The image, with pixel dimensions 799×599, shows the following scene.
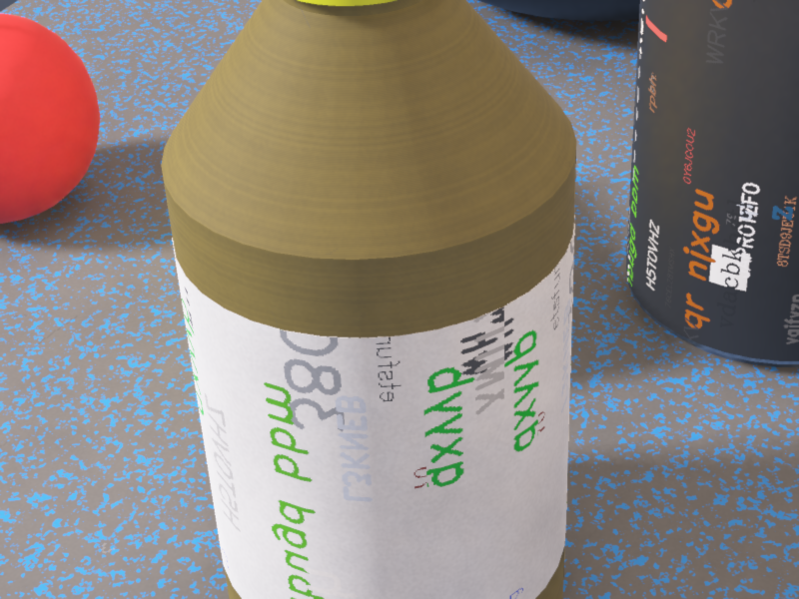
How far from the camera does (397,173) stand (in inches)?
8.72

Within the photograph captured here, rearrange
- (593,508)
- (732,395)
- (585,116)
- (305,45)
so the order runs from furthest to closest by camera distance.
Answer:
(585,116)
(732,395)
(593,508)
(305,45)

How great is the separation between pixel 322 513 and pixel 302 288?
47 millimetres

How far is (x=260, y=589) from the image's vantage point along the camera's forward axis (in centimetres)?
27.5

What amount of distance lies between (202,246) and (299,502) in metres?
0.049

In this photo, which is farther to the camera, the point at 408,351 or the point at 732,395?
the point at 732,395

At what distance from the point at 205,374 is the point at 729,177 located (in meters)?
0.136

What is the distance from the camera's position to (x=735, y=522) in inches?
12.45

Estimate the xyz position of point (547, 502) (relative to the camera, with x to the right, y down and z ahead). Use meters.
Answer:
(0.027, 0.037, 0.271)

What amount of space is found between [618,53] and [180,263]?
28.4cm

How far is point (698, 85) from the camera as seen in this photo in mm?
324

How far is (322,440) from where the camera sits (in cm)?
24.3

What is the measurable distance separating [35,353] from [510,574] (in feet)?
0.518

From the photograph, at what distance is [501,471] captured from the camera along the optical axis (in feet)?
0.833

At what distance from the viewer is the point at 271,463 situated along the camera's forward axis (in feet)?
0.824

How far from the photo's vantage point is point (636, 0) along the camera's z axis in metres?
0.474

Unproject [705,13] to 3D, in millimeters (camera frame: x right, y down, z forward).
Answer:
(64, -60, 314)

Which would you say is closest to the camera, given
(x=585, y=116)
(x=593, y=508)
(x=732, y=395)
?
(x=593, y=508)

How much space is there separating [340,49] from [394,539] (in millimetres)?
85

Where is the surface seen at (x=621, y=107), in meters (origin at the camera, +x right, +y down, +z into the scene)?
(0.070, -0.060, 0.468)

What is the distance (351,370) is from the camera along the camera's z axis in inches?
9.18

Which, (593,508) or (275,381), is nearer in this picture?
(275,381)

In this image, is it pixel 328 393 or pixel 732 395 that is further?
pixel 732 395
